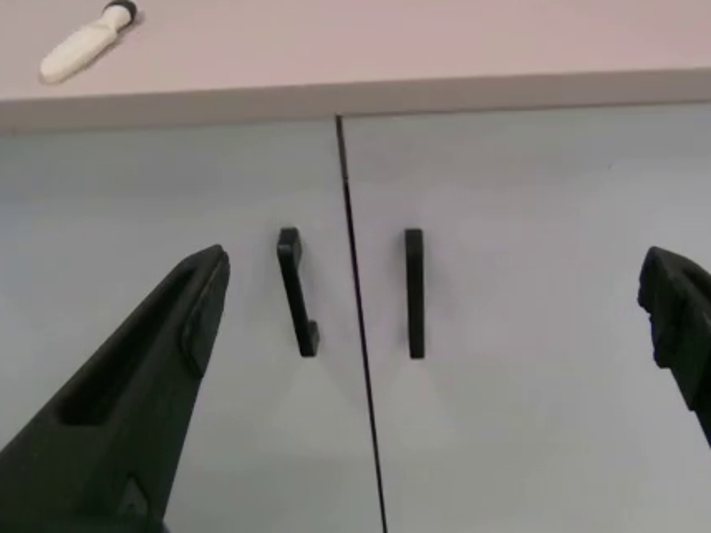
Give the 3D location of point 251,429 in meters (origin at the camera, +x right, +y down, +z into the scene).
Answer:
(-0.095, 0.151, 0.505)

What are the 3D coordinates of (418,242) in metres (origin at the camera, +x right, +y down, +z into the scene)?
(0.040, -0.015, 0.340)

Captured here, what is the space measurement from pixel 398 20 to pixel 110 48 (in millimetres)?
190

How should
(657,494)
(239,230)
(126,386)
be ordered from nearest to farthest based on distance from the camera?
(126,386)
(239,230)
(657,494)

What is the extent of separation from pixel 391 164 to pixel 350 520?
446 mm

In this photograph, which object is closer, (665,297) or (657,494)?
(665,297)

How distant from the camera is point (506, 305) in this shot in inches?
15.39

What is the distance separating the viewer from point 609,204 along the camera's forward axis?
0.33 meters

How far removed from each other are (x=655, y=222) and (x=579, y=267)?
0.185 ft

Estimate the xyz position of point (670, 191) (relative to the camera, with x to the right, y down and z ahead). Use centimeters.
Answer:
(19.6, -4.7, 32.2)

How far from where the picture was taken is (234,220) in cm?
36.1

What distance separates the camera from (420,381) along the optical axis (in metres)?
0.45

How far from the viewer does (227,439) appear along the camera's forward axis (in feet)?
1.70

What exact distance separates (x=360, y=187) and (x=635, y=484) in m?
0.43

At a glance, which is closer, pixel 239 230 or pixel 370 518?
pixel 239 230

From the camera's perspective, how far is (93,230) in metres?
0.37

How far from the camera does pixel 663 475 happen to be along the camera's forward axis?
0.51 m

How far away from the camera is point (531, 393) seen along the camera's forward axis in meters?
0.45

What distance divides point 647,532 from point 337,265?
0.50m

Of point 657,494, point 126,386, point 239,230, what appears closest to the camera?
point 126,386

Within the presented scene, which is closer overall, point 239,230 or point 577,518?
point 239,230

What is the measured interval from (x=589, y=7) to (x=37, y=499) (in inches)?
16.69

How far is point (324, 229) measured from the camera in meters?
0.36
